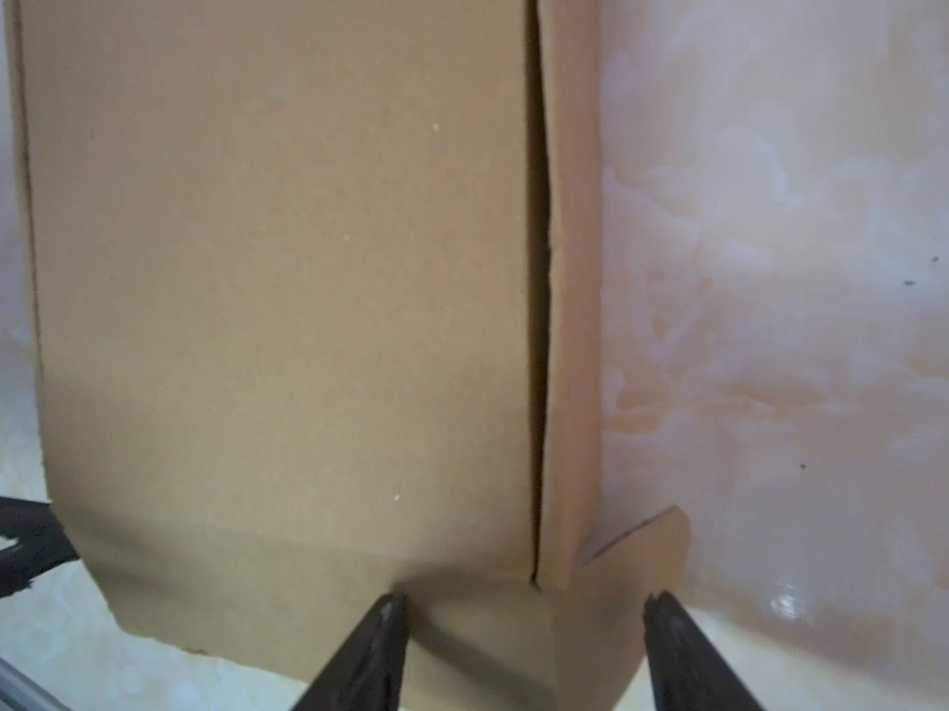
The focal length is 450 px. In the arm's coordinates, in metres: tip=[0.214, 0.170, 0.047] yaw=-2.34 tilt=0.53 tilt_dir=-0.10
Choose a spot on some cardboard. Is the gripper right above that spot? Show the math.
Cardboard: pixel (317, 233)
Spot straight below the gripper: (519, 620)
Offset right in the image ≈ -0.038 m
Offset up in the image ≈ 0.076 m
Image right, in the arm's axes = (cos(yaw), sin(yaw)) = (cos(-2.34), sin(-2.34)) = (-0.696, -0.718)
Image up, in the arm's axes = (-sin(yaw), cos(yaw)) = (0.718, -0.696)
Move = offset right × image right + offset up × image up = -0.038 × (-0.696, -0.718) + 0.076 × (0.718, -0.696) = (0.081, -0.026) m
Goal = tip + move = (0.214, 0.170) + (0.081, -0.026) = (0.295, 0.144) m
Distance to move = √(0.081² + (-0.026)²) = 0.085 m
Lined up (within 0.02 m)? 0.085 ≥ 0.02, so no
